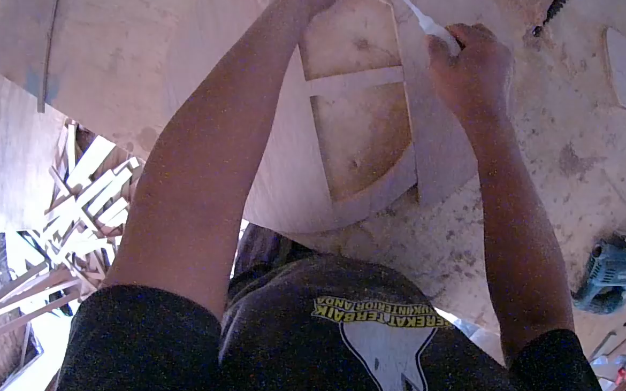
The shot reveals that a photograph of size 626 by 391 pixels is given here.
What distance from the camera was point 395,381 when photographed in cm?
20.0

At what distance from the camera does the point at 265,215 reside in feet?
1.615

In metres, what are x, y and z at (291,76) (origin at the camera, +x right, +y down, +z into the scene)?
(-0.030, -0.159, 0.423)

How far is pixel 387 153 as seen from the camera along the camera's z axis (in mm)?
460

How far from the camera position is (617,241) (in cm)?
43.7

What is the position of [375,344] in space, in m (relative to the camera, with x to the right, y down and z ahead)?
(0.047, 0.114, 0.230)

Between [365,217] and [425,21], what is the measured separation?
293mm

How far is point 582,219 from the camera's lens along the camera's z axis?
47.1cm

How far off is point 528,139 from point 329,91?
1.035ft

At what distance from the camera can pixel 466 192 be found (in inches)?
18.53

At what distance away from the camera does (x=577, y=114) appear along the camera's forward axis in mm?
405

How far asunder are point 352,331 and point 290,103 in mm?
310

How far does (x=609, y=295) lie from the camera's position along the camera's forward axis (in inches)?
18.39

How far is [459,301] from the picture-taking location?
1.796ft

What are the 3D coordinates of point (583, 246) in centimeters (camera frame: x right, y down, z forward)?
(53.5, 9.2, 48.6)
